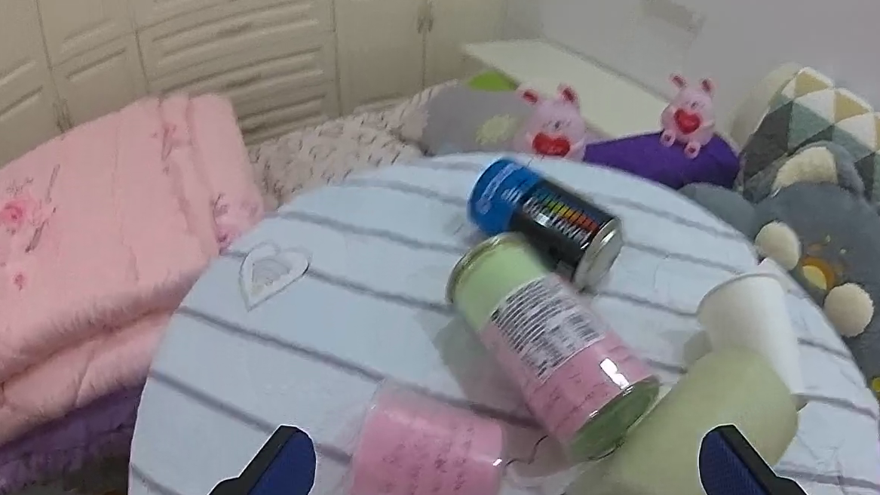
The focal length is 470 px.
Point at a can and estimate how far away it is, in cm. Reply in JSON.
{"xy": [583, 383], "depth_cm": 22.4}
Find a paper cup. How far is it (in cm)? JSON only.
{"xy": [746, 315], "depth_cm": 26.9}
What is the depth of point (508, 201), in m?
0.34
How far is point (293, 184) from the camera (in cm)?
115.2
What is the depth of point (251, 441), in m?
0.24
